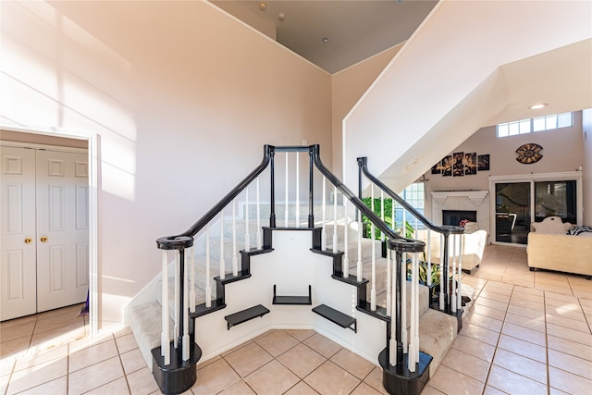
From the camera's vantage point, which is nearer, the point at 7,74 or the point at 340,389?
the point at 340,389

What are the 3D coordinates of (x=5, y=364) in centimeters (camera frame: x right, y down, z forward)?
(-242, 138, 199)

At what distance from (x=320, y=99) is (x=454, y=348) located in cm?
441

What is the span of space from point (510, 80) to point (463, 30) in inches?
25.7

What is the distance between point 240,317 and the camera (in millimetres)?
2145

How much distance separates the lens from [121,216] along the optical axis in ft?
8.29

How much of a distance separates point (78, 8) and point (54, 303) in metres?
3.41

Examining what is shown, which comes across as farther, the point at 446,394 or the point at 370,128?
the point at 370,128

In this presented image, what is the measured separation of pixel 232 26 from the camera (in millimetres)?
3418

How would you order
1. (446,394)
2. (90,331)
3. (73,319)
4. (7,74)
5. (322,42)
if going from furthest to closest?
(322,42) → (73,319) → (90,331) → (7,74) → (446,394)

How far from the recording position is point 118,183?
250 centimetres

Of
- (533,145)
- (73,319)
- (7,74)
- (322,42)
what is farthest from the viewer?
(533,145)

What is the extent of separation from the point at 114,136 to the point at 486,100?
3917 millimetres

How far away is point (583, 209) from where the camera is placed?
5961 millimetres

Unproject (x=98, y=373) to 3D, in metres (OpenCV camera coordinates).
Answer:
(-1.54, 1.37, 1.86)

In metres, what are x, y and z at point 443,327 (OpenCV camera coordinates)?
(1.33, 1.17, 2.17)

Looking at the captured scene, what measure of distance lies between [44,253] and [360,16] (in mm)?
6081

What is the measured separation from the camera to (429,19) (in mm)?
2502

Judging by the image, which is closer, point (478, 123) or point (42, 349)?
point (42, 349)

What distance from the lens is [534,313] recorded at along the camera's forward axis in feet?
9.16

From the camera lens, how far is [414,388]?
5.14ft

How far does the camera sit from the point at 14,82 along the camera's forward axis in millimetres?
2023

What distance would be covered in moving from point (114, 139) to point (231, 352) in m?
2.39
